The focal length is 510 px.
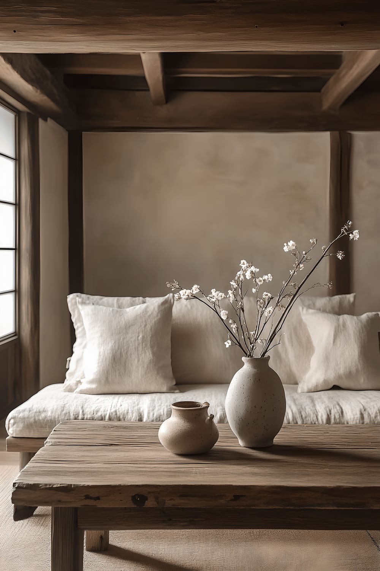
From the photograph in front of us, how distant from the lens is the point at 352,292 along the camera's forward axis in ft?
14.1

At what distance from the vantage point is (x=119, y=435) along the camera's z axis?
179cm

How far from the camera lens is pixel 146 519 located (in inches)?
55.7

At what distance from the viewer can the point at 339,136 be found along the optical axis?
13.9 feet

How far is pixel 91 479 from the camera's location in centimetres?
140

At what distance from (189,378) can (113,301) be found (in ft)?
2.00

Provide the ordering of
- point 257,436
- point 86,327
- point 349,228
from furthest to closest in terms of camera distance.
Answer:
point 349,228 → point 86,327 → point 257,436

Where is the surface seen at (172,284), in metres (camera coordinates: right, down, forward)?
(-0.06, 0.00, 1.73)

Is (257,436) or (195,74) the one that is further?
(195,74)

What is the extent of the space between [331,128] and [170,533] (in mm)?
3347

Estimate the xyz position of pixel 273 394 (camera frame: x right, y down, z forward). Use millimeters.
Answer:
(271, 354, 1667)

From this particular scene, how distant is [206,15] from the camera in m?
2.30

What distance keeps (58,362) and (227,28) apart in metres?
2.76

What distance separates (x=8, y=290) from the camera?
11.5 ft

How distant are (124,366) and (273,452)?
3.71ft

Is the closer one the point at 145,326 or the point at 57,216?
the point at 145,326

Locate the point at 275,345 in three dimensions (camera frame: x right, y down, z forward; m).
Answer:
(0.43, 0.31, 2.60)

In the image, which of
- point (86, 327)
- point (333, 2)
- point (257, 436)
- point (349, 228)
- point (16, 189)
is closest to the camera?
point (257, 436)

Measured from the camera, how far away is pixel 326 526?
1.44 m

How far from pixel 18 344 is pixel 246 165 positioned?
7.59 feet

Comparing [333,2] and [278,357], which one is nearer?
[333,2]

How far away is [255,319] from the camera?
2949mm

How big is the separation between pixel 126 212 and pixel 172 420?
115 inches
